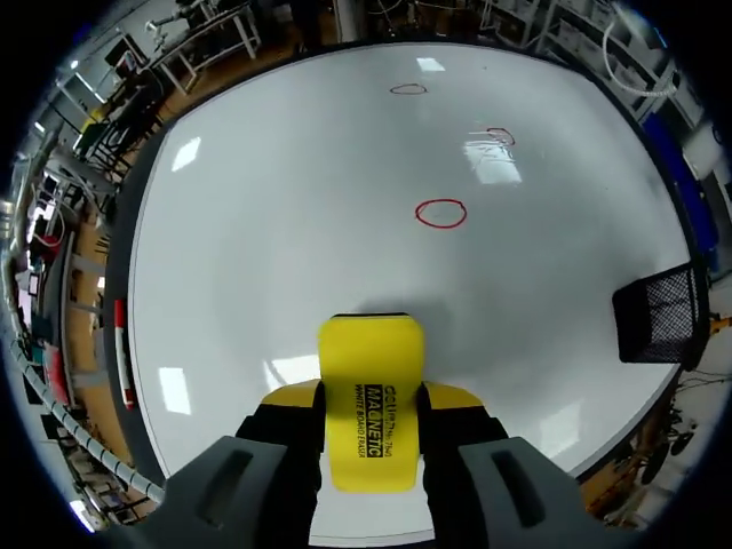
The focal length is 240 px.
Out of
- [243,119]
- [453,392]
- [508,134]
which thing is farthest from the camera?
[243,119]

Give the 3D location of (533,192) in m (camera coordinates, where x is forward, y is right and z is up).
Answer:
(0.166, 0.140, 0.076)

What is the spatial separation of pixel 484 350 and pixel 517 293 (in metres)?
0.05

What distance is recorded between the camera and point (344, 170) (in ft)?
0.60

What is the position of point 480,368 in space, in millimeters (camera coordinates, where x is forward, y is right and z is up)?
(142, 73, -59)

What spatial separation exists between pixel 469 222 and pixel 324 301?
11.9cm

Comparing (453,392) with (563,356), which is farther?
(563,356)

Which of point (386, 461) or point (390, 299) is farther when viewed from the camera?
point (390, 299)

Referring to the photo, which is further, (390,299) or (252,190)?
(252,190)

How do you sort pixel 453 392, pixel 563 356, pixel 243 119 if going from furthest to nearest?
1. pixel 243 119
2. pixel 563 356
3. pixel 453 392

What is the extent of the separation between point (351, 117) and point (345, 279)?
0.16 m

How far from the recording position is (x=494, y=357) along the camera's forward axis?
0.14m

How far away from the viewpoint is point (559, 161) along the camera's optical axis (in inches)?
6.72

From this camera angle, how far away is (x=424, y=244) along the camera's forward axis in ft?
0.54

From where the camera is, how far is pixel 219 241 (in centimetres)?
18.0

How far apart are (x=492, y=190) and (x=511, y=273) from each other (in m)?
0.07

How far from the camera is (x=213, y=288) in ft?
0.56

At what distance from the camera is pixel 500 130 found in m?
0.18

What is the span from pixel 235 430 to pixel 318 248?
6.44 inches

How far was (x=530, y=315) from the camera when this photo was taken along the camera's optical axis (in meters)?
0.15

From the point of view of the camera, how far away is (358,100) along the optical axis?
0.20m

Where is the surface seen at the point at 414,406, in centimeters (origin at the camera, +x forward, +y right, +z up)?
(9.5, 1.9, -5.6)

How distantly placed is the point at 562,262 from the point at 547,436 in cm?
14.2
